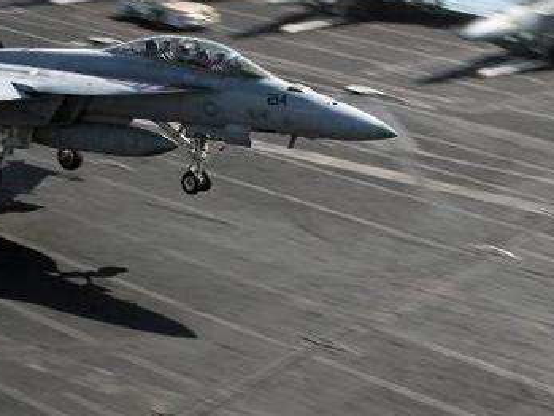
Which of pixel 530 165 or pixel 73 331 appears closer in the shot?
pixel 73 331

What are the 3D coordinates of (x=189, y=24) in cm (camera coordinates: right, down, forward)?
(-419, -879, 5863)

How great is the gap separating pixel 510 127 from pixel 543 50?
14732mm

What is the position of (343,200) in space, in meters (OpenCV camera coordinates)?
(1.88, -0.20, 34.61)

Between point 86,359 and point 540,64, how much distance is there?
3990 cm

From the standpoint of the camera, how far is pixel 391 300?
90.7 feet

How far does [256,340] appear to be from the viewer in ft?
81.5

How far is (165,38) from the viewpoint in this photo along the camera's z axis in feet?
99.9

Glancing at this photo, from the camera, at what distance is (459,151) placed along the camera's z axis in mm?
41660

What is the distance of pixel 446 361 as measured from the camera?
24772mm

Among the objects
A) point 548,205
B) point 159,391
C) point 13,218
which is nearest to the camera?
point 159,391

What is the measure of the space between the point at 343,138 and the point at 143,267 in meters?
5.63

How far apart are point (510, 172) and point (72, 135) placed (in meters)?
16.0

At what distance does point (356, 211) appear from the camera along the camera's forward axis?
3374 centimetres

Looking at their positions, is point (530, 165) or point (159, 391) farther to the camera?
point (530, 165)

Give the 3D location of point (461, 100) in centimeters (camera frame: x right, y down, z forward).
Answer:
(745, -434, 4972)

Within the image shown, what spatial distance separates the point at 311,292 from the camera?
90.6ft

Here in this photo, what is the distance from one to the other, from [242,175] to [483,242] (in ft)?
25.2

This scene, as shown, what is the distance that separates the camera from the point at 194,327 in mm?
25161

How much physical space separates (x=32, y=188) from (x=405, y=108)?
18.8m

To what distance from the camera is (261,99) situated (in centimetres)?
2931

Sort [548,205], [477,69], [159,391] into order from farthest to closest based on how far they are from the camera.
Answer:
[477,69]
[548,205]
[159,391]

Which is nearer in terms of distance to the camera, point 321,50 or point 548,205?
point 548,205
